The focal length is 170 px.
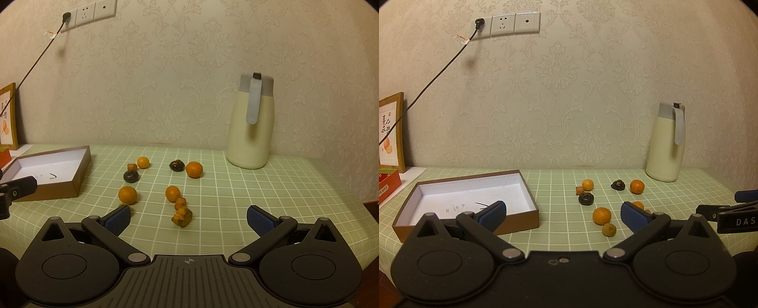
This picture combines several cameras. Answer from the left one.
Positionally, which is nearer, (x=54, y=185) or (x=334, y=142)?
(x=54, y=185)

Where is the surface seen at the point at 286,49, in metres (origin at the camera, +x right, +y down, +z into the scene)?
(0.327, -0.383, 0.438)

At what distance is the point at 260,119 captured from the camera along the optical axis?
424 millimetres

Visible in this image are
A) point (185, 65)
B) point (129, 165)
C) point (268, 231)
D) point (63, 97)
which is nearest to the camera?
point (268, 231)

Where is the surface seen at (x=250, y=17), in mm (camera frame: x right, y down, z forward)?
(198, -471, 401)

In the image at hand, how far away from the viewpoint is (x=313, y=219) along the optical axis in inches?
12.38

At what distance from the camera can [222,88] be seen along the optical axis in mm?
530

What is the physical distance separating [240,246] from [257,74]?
391 mm

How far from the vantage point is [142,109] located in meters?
0.577

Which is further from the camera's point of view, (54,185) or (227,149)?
(227,149)

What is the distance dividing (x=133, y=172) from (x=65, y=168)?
25.4 centimetres

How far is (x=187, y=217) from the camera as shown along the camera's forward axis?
30.5cm

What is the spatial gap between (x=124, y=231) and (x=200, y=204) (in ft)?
0.537

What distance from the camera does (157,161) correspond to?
0.523 m

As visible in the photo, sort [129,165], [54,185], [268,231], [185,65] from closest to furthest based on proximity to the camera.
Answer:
1. [268,231]
2. [54,185]
3. [129,165]
4. [185,65]

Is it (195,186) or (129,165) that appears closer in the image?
(195,186)

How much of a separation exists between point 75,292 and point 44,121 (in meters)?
0.878

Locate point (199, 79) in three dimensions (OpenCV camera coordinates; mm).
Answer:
(31, -267, 521)

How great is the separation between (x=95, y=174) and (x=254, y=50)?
61.2 centimetres

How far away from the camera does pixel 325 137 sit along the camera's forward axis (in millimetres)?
566

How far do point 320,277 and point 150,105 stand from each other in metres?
0.607

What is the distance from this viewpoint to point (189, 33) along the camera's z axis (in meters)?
0.448

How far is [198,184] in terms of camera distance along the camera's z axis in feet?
1.405
